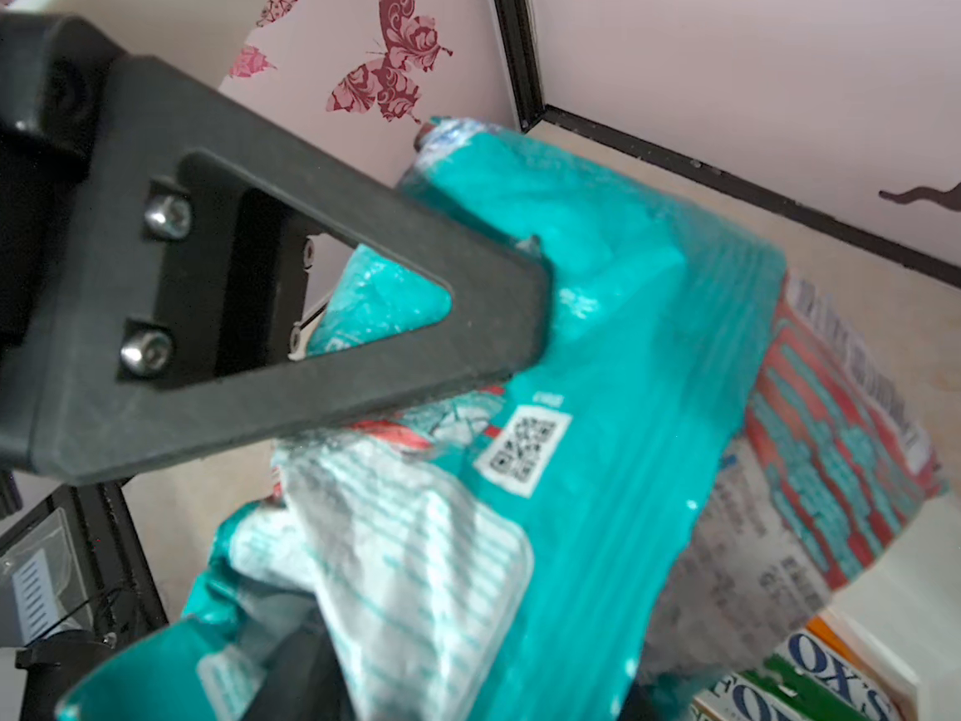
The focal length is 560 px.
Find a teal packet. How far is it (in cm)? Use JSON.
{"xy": [479, 526], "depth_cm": 7.6}
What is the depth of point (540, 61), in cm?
79.4
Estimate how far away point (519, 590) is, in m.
0.070
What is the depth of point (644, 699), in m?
0.069
